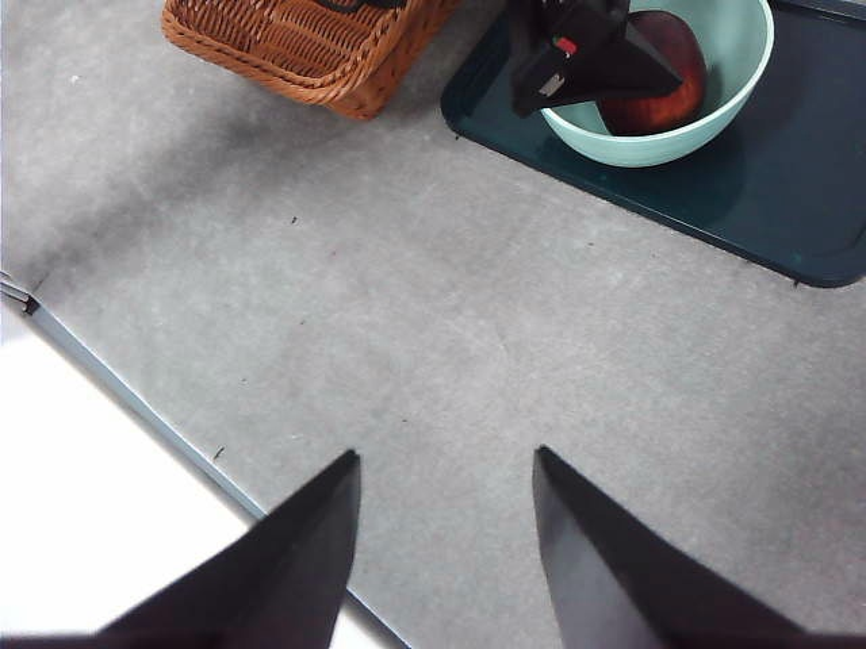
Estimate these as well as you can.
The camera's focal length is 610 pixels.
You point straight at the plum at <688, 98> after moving 4.8 inches to the right and 2.6 inches up.
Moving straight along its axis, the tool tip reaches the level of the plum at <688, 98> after 8.8 inches.
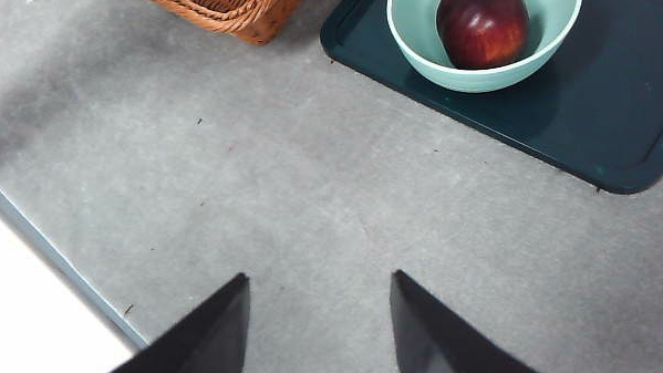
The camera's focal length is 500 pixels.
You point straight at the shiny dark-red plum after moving 4.1 inches to the right and 1.8 inches up.
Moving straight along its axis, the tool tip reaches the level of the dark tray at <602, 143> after 7.9 inches.
